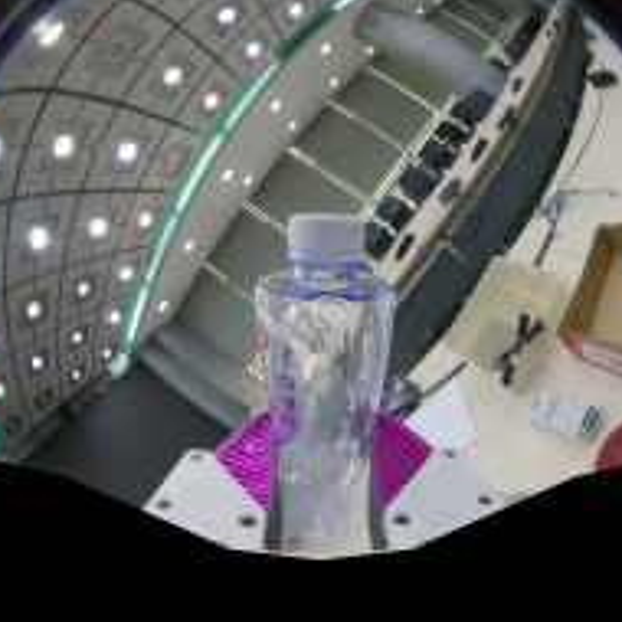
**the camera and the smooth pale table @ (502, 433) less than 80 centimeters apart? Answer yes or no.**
yes

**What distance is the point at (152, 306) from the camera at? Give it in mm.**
It's about 4229 millimeters away.

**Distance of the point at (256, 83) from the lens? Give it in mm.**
Close to 2577 millimeters.

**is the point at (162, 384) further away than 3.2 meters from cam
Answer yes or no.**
yes

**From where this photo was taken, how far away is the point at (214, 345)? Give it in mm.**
Around 5655 millimeters.

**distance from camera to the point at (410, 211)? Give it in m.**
Roughly 4.63 meters from the viewpoint.

